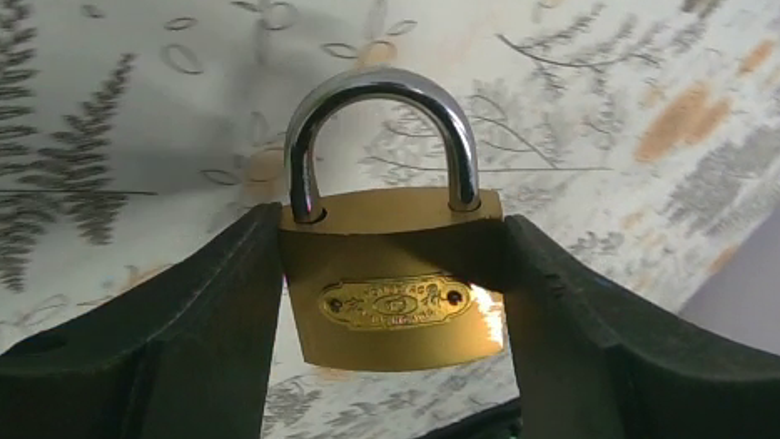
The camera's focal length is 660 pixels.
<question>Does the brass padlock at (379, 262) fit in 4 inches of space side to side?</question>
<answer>Yes.</answer>
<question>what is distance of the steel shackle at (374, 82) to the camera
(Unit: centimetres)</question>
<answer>12.7 centimetres.</answer>
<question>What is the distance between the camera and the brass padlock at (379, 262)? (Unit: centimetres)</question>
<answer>About 13.6 centimetres.</answer>
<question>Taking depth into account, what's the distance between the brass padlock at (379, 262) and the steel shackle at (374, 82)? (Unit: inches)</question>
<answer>It comes to 1.5 inches.</answer>
